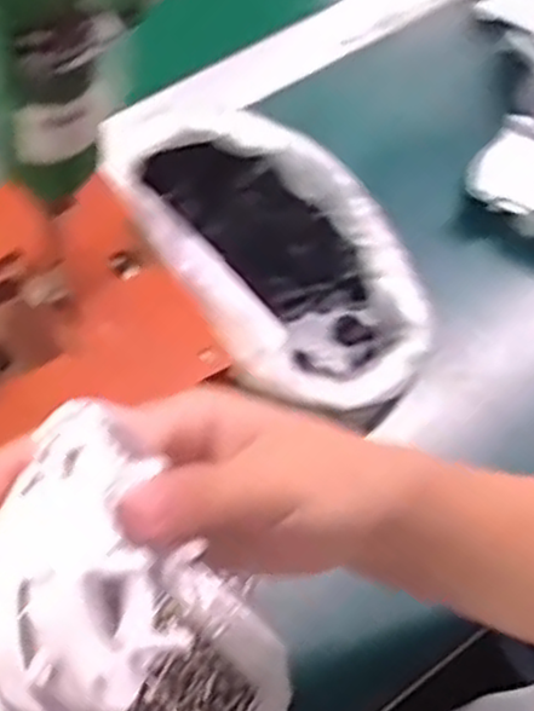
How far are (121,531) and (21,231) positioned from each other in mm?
234

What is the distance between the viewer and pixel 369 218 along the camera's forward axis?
0.550 m

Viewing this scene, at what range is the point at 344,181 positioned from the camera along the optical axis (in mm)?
547

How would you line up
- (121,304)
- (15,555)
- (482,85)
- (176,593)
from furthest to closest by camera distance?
1. (482,85)
2. (121,304)
3. (176,593)
4. (15,555)

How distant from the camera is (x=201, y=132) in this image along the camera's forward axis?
52.3cm

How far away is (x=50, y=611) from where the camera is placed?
0.212 metres

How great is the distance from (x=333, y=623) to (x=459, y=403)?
157 millimetres

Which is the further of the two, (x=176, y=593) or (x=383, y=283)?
(x=383, y=283)

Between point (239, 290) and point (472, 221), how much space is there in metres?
0.193

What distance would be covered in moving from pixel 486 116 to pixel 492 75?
2.7 centimetres

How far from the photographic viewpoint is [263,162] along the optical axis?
0.549m

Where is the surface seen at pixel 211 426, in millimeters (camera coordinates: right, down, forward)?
(-19, 24, 293)

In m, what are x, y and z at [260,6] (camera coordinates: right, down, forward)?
(-0.019, -0.623, 1.681)

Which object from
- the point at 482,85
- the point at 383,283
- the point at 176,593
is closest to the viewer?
the point at 176,593

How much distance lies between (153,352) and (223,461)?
0.159m

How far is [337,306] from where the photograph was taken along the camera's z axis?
0.541 metres

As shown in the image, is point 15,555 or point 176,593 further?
point 176,593

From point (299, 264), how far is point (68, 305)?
0.156 meters

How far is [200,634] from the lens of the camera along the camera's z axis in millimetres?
386

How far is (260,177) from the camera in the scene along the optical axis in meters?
0.553

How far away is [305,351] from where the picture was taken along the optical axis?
526 mm

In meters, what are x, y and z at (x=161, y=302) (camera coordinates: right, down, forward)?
(-0.054, -0.026, 0.449)
